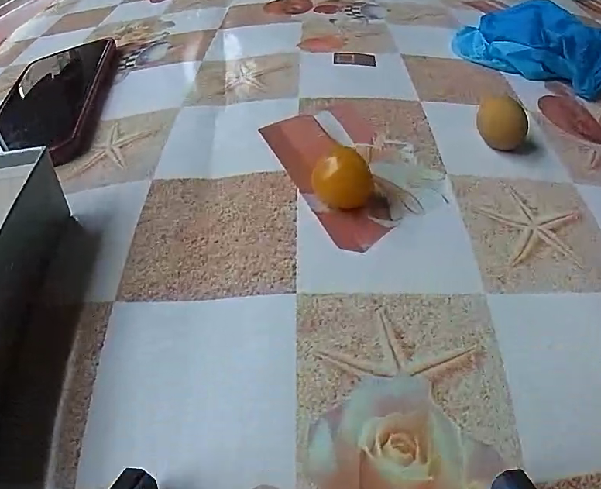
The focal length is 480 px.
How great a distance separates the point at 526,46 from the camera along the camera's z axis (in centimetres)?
26.9

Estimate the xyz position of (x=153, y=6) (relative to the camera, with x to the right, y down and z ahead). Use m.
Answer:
(-0.141, -0.238, 0.413)

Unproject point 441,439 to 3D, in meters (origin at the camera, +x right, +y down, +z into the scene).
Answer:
(0.038, 0.052, 0.118)

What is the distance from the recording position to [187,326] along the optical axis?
5.85 inches

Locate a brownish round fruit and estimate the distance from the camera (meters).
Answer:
(502, 121), 0.202 meters

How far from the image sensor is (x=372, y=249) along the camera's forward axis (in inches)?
6.62

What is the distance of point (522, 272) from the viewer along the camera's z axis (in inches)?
6.30

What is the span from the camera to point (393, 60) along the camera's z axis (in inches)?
11.26

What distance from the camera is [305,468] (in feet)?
0.375

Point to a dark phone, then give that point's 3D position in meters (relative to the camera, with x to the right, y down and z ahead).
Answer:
(53, 98), at (-0.152, -0.098, 0.263)

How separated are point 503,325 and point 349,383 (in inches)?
2.16

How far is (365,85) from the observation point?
0.258 metres

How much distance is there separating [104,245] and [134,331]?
0.046m

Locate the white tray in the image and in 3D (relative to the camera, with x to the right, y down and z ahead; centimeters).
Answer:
(5, 242), at (-9.7, -0.5, 13.7)

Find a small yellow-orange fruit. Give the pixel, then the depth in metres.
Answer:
(341, 177), 0.172 metres

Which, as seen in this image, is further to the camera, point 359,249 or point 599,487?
point 359,249

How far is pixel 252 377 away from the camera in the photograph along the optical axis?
134 mm

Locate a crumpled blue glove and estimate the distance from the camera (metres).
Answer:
(547, 43), 0.264 metres

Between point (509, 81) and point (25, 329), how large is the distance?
291 millimetres

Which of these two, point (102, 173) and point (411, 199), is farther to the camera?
point (102, 173)

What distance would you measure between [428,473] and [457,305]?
0.191 feet

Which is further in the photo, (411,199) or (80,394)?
(411,199)
